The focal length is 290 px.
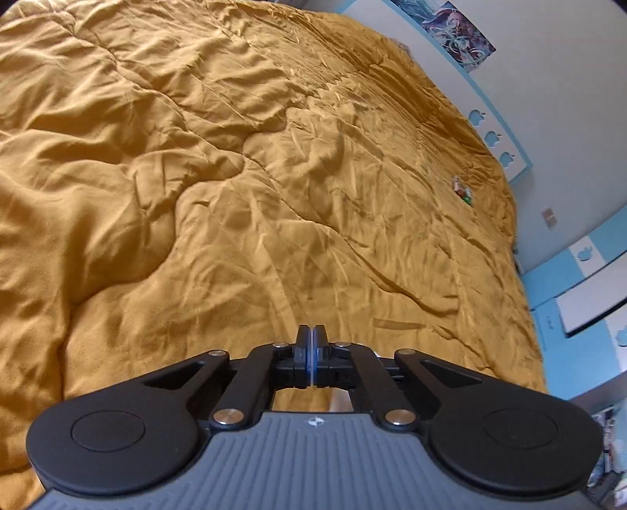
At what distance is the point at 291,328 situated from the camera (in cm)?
18.3

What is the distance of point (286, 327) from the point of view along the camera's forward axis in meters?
0.183

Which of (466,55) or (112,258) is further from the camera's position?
(466,55)

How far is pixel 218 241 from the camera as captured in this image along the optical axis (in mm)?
179

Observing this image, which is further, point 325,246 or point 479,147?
point 479,147

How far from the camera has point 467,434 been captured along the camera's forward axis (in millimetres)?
49

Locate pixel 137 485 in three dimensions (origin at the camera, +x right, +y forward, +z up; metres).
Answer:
(-0.031, 0.033, -0.039)

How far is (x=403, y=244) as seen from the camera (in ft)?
1.193

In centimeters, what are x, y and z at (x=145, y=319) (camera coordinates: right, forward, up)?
(-8.2, 12.3, -2.8)

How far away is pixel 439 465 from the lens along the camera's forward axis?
0.043 meters

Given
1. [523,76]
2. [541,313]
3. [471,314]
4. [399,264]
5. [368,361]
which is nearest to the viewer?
[368,361]

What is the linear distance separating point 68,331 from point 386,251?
0.309 m

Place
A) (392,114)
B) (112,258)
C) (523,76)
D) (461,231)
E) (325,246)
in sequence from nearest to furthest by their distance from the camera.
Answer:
(112,258) < (325,246) < (461,231) < (392,114) < (523,76)

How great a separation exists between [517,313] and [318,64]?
0.886 metres

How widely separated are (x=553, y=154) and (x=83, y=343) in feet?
7.460

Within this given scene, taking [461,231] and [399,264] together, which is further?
[461,231]

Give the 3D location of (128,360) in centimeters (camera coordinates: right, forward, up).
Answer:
(-8.2, 10.5, -4.3)

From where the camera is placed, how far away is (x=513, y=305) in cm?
70.7

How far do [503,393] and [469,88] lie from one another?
187.0 cm

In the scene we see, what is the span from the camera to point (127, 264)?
0.132 meters

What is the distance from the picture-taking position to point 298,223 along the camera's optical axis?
240 mm

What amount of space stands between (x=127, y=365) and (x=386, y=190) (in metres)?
0.382

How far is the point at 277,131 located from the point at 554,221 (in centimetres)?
229.3
